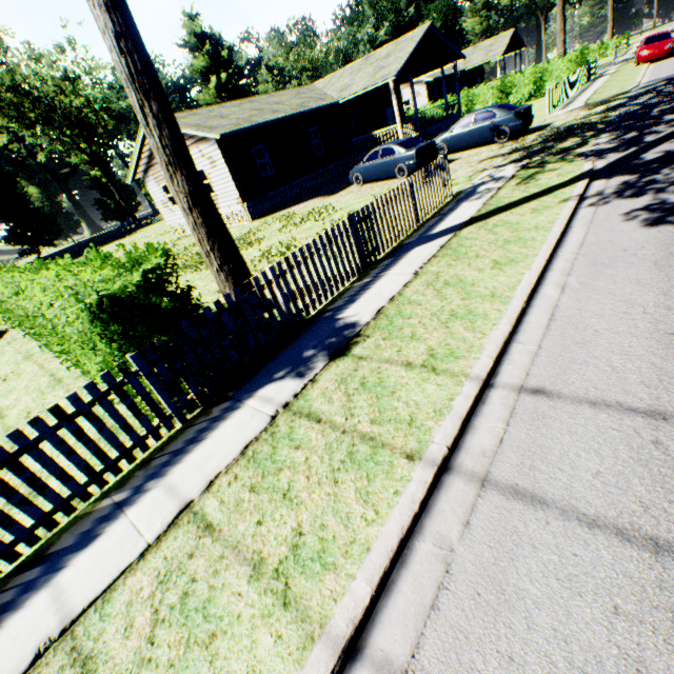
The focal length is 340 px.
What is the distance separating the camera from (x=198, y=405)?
5.24 metres

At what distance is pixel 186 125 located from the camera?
18156 millimetres

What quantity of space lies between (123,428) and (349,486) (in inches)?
121

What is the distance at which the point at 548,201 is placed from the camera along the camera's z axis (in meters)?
7.60

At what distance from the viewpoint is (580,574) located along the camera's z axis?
86.3 inches

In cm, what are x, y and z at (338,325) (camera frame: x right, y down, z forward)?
(3, -19, 579)

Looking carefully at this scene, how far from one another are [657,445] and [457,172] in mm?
13672

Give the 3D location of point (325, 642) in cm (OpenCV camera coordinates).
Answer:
(-7, 201, 221)

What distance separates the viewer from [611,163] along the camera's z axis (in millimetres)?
8719

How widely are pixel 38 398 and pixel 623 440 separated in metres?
10.2

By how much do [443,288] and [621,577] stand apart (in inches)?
170

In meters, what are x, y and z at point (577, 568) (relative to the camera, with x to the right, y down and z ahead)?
(1.59, 1.52, 2.22)

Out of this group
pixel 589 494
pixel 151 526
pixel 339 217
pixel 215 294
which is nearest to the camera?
pixel 589 494

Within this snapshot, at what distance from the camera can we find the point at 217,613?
2566mm

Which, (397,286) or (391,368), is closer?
(391,368)

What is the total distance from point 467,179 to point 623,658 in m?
13.2

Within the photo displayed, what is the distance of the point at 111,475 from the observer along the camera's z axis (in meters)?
4.49

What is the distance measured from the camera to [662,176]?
23.2 feet

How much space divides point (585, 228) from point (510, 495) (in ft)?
18.9

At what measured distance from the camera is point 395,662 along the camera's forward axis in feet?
6.95

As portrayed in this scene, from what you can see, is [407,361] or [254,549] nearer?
[254,549]

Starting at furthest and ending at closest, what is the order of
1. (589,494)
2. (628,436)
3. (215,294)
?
(215,294) > (628,436) > (589,494)
